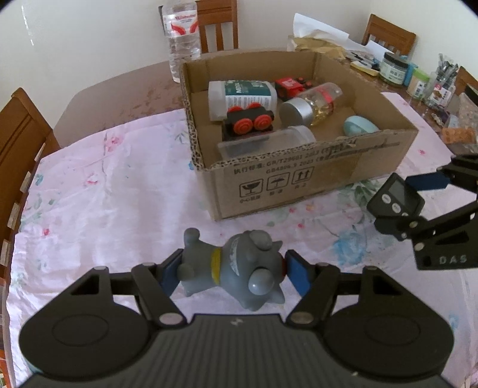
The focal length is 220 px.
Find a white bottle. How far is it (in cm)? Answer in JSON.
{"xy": [179, 14], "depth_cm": 27.6}
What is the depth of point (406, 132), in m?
0.179
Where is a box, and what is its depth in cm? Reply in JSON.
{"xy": [246, 185], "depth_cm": 17.8}
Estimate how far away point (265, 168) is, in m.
0.167
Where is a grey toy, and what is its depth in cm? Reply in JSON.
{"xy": [248, 267], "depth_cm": 12.0}
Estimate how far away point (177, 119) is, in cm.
31.0
